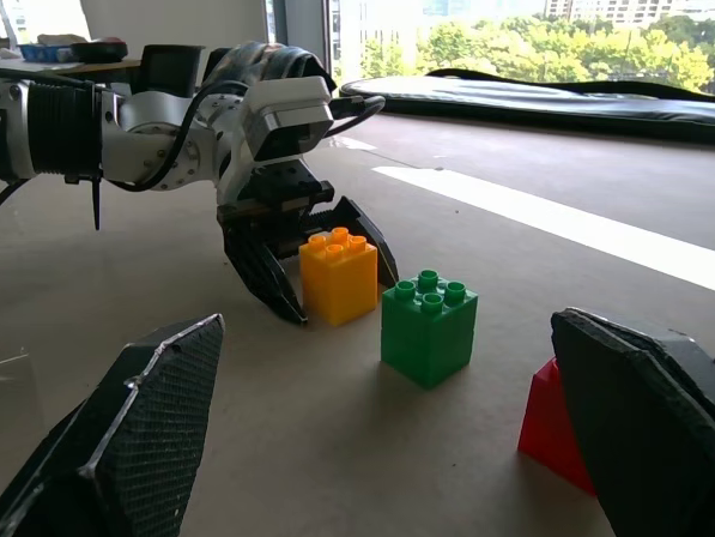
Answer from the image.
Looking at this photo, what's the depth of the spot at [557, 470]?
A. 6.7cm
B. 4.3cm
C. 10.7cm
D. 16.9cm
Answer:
D. 16.9cm
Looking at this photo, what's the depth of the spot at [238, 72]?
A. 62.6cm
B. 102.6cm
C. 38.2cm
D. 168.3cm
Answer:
B. 102.6cm
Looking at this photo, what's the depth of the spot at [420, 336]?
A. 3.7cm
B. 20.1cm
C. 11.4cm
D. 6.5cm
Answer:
B. 20.1cm
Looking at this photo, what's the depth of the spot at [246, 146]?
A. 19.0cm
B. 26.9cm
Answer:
B. 26.9cm
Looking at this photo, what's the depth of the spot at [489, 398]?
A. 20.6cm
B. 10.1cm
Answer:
A. 20.6cm
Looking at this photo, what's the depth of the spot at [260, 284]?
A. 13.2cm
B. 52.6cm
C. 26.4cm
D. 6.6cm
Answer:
C. 26.4cm
